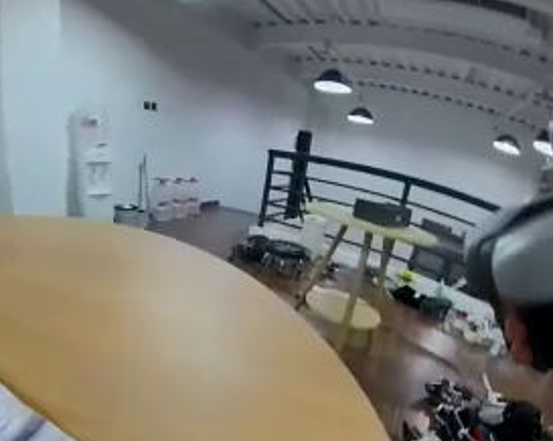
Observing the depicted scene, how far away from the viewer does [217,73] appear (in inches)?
174.54

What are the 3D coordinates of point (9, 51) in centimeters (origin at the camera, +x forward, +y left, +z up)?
(170.6, 176.5, 146.3)

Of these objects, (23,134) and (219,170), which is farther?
(219,170)

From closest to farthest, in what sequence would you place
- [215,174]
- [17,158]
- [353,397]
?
[353,397] < [17,158] < [215,174]

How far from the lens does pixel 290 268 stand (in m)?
2.747

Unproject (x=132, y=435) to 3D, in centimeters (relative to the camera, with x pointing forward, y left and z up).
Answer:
(12.2, 6.9, -11.4)

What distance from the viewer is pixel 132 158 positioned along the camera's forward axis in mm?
3330

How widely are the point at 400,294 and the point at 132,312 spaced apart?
2.807 metres

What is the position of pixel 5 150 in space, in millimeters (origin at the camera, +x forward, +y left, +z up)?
(1807, 1968, 713)

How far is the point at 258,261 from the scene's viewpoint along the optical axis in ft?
9.287

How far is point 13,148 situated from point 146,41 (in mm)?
2057

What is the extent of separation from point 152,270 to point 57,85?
2.713 meters

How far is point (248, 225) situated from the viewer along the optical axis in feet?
14.167

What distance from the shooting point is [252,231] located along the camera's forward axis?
10.561 ft

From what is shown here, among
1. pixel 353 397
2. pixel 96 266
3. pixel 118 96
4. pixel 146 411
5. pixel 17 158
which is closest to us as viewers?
pixel 146 411

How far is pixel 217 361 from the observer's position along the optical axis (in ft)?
0.686

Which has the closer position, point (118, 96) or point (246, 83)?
point (118, 96)

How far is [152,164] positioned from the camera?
3.628m

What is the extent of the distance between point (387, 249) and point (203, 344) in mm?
1588

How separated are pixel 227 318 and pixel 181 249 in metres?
0.199

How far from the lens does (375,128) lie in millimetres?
6801

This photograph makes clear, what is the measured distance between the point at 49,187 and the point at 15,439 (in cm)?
283.0
